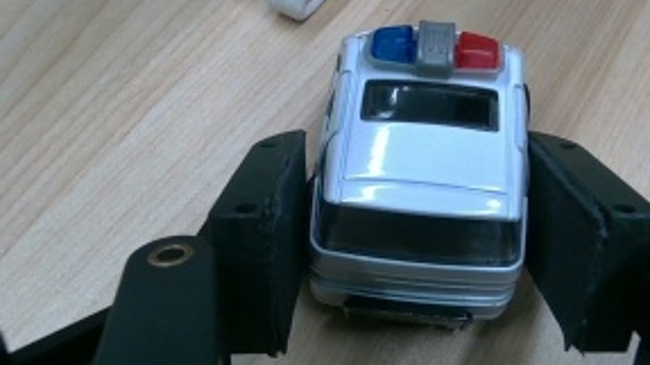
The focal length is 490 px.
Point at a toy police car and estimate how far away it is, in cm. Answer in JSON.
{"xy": [422, 175], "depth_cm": 8.1}
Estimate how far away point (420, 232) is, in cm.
8.0
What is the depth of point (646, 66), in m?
0.132
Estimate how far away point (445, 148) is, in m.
0.084
